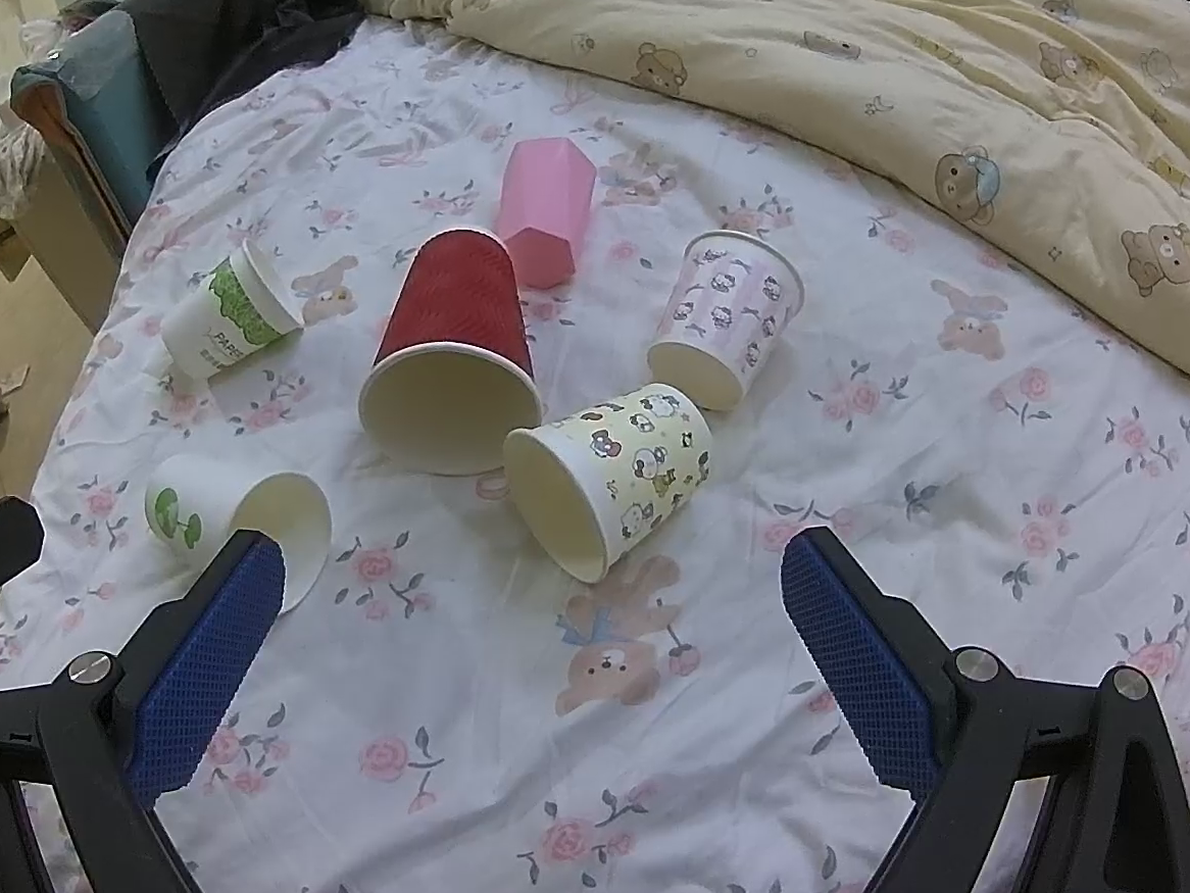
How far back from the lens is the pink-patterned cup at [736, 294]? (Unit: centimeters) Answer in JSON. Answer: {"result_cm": 29.4}
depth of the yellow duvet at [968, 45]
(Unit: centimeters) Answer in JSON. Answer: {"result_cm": 42.9}
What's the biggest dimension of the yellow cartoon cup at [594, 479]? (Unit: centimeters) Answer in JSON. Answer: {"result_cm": 9.1}
